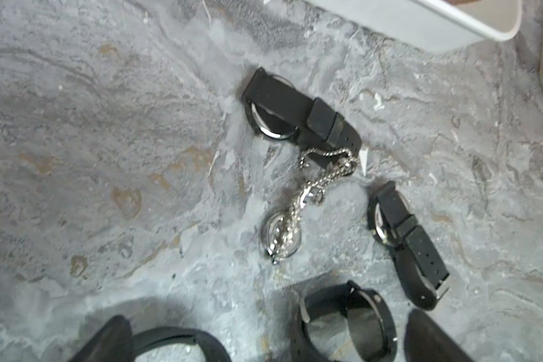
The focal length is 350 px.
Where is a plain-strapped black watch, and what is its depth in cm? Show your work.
Location: (423, 273)
Opposite edges: (391, 255), (427, 235)
Apparent size = sqrt((427 - 391)**2 + (255 - 235)**2) = 41 px
Physical size ~ 2.9 cm
Depth = focal length * physical size / apparent size = 350 * 2.9 / 41 = 24.8 cm
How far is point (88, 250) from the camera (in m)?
0.161
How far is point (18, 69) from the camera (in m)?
0.159
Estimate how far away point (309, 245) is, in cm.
22.4
